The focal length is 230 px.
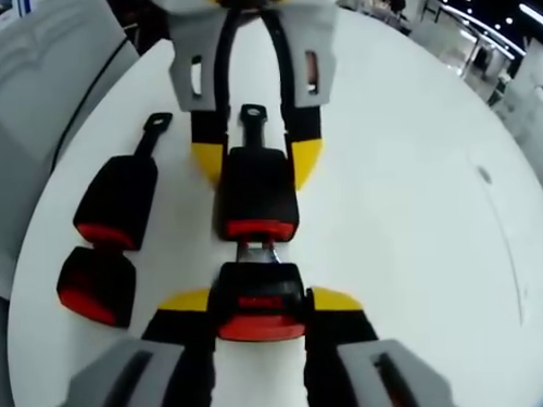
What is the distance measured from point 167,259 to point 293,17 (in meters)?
0.17

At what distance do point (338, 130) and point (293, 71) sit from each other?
145mm

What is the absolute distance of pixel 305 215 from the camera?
0.586 ft

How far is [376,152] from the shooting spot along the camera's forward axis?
235 millimetres

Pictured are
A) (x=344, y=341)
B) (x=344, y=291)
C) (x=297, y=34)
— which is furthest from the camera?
(x=344, y=291)

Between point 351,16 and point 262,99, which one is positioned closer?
point 262,99

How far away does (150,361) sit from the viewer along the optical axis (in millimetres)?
49

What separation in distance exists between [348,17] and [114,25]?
1044mm

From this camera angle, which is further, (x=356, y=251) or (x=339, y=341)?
(x=356, y=251)

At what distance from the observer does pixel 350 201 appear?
0.19 m

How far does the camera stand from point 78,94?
0.21 metres

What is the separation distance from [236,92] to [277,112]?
63 mm

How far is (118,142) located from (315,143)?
7.61 inches

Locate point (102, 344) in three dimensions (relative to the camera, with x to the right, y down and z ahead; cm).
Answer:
(-10.9, 9.8, 10.1)

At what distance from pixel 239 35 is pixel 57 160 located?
432 mm

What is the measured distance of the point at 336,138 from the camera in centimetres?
23.6

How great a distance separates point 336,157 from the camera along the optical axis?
0.22 meters

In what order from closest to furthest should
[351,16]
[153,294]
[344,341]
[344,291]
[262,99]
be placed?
[344,341] → [153,294] → [344,291] → [262,99] → [351,16]

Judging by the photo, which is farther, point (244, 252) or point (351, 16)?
point (351, 16)

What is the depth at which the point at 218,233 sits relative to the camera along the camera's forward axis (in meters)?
0.16

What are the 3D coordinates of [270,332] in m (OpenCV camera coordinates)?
(0.001, 0.071, 0.112)

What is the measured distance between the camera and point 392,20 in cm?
285.7

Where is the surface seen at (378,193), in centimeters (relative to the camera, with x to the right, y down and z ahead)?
(10.2, -0.8, 20.3)
